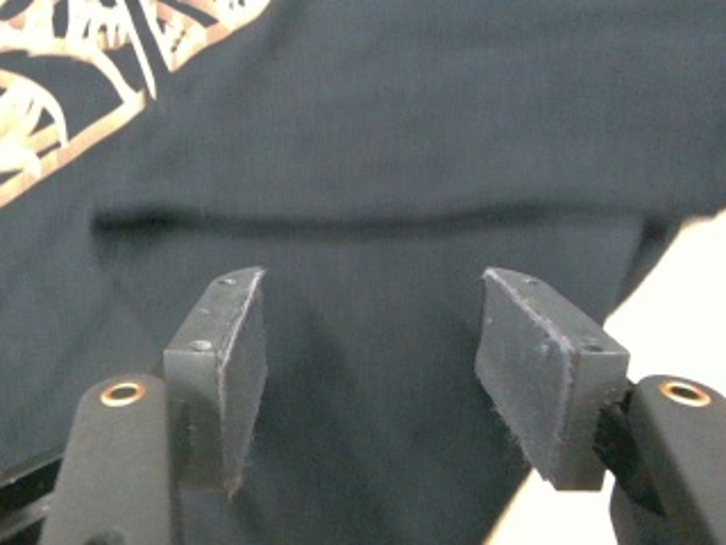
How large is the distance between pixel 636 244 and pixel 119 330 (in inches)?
5.40

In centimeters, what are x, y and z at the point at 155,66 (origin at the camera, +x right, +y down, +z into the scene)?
(-6.6, -6.5, 15.2)

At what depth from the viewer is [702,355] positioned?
0.430ft

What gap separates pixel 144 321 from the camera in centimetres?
12.8

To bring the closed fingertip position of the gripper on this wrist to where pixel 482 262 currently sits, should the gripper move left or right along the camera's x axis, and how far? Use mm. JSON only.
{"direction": "right", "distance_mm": 28}

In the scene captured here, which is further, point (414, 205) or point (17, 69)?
point (17, 69)

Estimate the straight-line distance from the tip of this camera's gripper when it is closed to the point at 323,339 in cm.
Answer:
1.5

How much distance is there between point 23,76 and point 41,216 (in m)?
0.051

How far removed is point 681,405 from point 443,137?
9.8cm

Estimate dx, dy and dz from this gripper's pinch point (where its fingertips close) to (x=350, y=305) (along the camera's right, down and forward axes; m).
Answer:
(-0.004, 0.002, 0.008)

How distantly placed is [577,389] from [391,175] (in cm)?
7.9

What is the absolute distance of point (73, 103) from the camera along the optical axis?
0.489 ft

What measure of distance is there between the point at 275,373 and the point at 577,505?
70mm

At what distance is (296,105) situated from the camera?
0.146m

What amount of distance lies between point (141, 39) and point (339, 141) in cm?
7.6

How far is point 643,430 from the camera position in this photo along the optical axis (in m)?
0.064

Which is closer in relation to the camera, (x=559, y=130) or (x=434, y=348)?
(x=434, y=348)

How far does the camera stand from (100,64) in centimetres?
15.3

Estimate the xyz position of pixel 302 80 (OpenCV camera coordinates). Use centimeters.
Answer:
(-1.8, -5.8, 14.8)

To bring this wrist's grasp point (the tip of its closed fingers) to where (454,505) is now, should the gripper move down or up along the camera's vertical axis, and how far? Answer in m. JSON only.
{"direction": "down", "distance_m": 0.040}

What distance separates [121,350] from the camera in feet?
0.411

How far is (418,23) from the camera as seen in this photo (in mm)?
154

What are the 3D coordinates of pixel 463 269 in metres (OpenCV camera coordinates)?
(0.025, -0.001, 0.125)

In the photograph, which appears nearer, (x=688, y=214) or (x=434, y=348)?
(x=434, y=348)

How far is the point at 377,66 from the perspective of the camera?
0.150 metres
